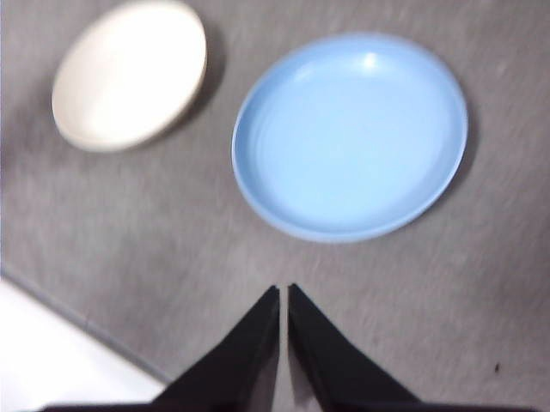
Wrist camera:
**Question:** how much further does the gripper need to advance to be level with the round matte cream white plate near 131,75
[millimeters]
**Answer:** about 375mm

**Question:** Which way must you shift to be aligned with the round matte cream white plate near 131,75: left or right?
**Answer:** left

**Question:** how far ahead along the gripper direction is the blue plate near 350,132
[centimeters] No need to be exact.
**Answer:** about 25cm

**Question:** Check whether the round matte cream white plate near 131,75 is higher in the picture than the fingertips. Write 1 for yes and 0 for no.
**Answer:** 1

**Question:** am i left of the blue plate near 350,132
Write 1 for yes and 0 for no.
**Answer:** 1

